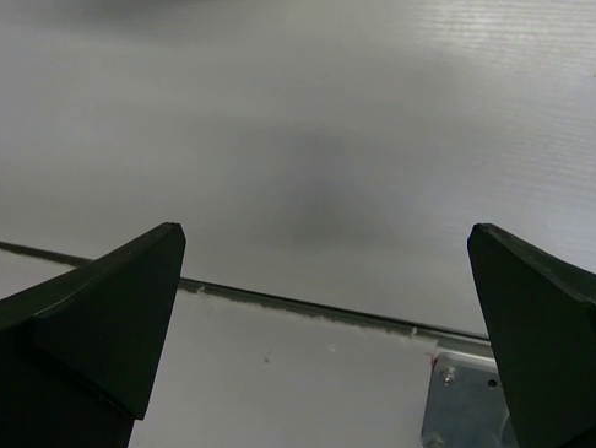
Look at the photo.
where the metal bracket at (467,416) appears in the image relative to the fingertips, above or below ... below
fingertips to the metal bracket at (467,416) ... 0.24 m
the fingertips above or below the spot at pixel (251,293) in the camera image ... above
